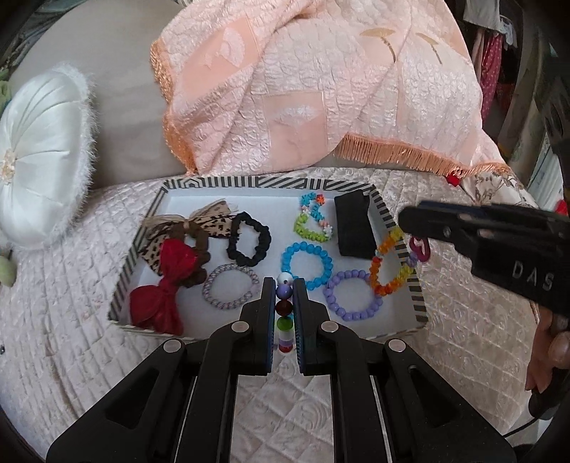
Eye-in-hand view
Question: The black scrunchie is the destination. Which way should the red bow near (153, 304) be pushed: left or right?
Answer: right

Question: Determine if the striped tray near (268, 198) sits right or left of the red bow in the picture.
Answer: right

Question: If the robot picked up the red bow, which way would it have to carry it in the image to reach the striped tray near (268, 198), down or up?
Answer: up

